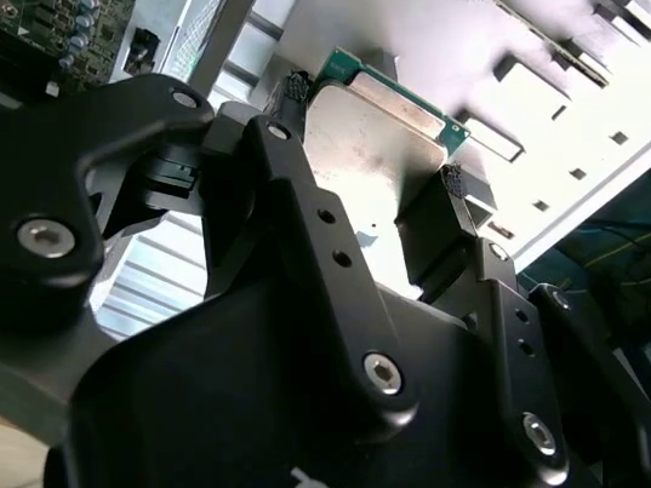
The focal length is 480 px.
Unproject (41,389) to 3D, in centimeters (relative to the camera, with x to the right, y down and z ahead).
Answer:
(-3.6, 1.9, 6.1)

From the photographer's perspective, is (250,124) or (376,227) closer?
(250,124)

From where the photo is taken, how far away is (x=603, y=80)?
321mm

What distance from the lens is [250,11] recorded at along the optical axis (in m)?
0.326

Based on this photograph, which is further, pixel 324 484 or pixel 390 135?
pixel 390 135

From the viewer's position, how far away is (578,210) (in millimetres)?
422

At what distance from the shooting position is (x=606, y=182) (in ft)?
1.327

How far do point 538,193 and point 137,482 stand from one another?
42.3 cm

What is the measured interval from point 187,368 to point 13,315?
2.3cm

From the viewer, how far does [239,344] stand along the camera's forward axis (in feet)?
0.235

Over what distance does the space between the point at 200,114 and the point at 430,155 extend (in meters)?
0.075

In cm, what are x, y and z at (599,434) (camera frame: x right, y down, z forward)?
(5.9, 4.1, 10.2)

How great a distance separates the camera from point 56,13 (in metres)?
0.316

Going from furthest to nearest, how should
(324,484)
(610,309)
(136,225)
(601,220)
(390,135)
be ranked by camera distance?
(610,309)
(601,220)
(390,135)
(136,225)
(324,484)

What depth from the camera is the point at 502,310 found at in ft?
0.335

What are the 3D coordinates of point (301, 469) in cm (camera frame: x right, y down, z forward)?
(-0.3, 2.9, 6.1)

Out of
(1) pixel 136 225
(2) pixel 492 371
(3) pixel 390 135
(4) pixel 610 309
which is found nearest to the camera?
(2) pixel 492 371

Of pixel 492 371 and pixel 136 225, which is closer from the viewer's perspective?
pixel 492 371

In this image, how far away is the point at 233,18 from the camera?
0.321 metres

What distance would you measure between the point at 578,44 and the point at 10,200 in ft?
1.200

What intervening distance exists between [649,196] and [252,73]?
138.2 cm

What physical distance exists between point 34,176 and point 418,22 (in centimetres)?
30.9

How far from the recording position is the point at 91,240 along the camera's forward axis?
0.068m
